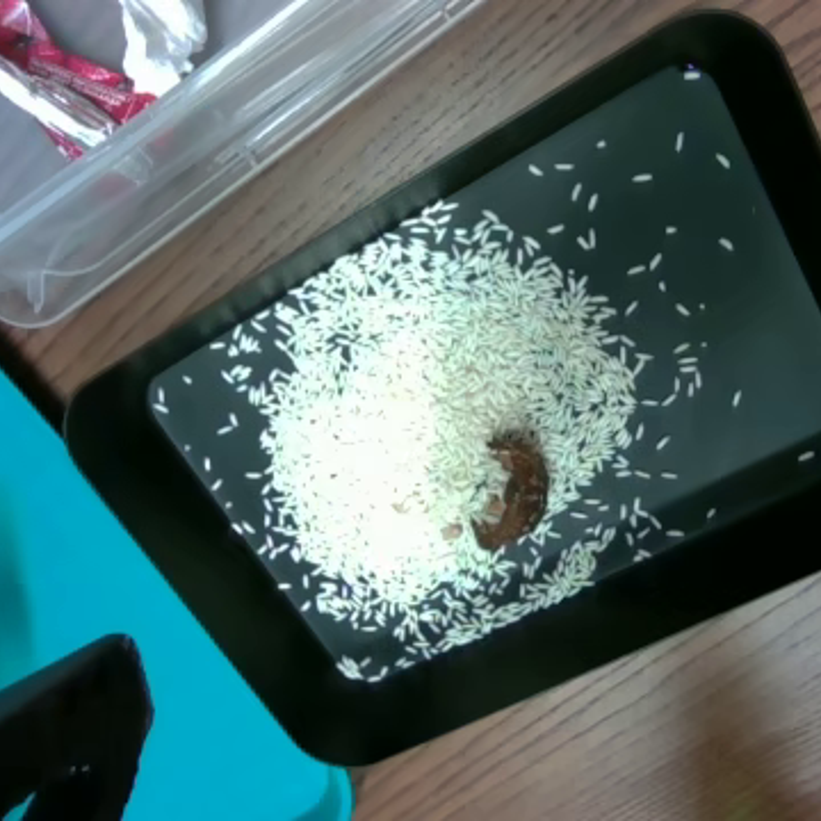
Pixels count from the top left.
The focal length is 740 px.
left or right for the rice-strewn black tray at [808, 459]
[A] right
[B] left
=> [A] right
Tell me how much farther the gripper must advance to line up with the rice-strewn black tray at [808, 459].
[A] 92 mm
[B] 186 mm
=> [B] 186 mm
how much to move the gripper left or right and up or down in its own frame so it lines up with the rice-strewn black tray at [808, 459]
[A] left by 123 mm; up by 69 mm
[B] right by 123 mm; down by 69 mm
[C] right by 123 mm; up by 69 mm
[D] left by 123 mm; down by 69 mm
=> [B] right by 123 mm; down by 69 mm
